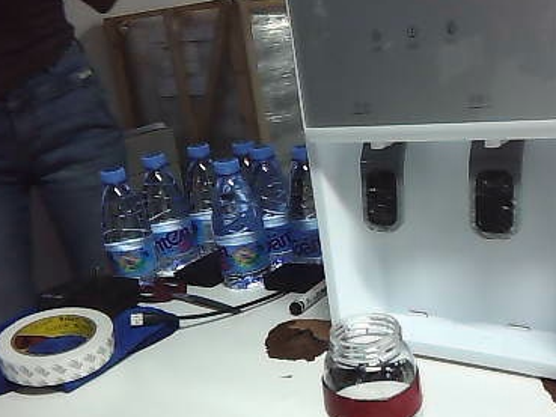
Query: Identify whichever of the white tape roll @ (24, 368) and the marker @ (299, 303) lies farther from the camera.
Result: It would be the marker.
Query: What's the physical length of the bottle @ (164, 205), in centimeters?
Result: 16.7 cm end to end.
Query: What distance is the bottle @ (164, 205) from the camera at, in centimeters?
Result: About 97.7 cm.
